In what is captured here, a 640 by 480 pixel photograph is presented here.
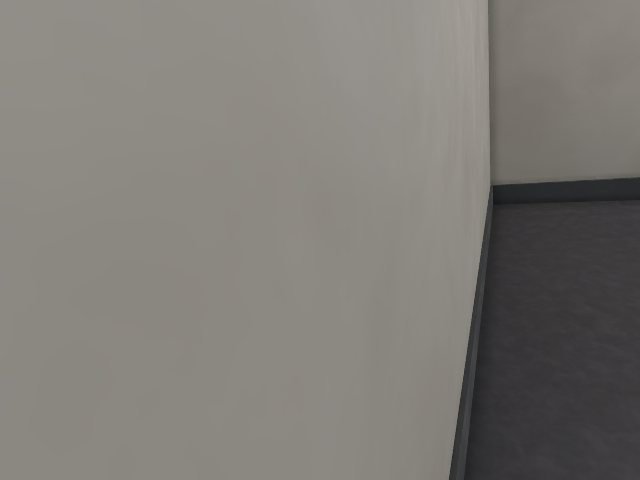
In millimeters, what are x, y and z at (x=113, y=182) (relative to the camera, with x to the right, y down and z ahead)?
(-49, -14, 90)

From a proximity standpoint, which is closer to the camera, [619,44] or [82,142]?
[82,142]

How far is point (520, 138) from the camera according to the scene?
5.788 ft

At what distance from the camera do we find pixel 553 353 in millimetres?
943

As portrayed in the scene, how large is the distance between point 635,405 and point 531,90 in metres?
1.368

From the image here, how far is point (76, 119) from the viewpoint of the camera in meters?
0.082

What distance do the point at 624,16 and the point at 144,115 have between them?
78.48 inches

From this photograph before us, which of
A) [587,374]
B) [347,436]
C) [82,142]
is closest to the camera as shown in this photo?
[82,142]

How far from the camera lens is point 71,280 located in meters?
0.082

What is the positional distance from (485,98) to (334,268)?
1531 mm

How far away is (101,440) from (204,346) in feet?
0.117

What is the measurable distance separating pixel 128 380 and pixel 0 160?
0.056 m

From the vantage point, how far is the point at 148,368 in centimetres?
9.9

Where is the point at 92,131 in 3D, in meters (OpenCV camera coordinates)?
(-0.051, -0.024, 0.086)

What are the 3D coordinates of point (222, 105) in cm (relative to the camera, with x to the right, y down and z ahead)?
(-3.2, -4.4, 12.4)

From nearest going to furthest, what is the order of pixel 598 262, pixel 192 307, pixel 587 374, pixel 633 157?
pixel 192 307, pixel 587 374, pixel 598 262, pixel 633 157

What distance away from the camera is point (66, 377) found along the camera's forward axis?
8.1cm

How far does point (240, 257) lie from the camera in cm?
13.3

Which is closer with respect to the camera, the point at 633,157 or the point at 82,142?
the point at 82,142

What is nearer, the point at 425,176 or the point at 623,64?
the point at 425,176

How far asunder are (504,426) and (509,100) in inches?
57.47

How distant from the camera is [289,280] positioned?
0.163m

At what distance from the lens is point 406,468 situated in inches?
13.90
